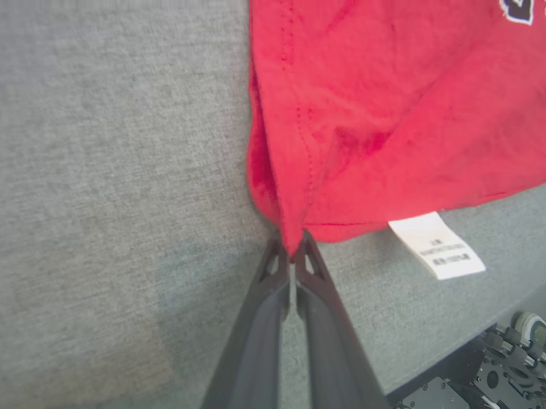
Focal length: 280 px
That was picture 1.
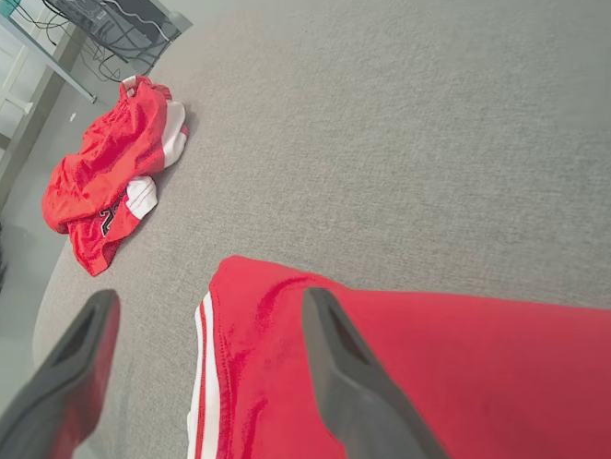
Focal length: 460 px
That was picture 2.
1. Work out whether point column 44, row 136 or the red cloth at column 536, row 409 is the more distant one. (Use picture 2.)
Point column 44, row 136.
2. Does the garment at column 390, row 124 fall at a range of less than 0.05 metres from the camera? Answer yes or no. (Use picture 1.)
No.
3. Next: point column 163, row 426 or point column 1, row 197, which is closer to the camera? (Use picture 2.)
Point column 163, row 426.
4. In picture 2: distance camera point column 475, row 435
0.151 metres.
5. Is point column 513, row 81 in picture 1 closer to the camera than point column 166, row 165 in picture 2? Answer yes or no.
Yes.
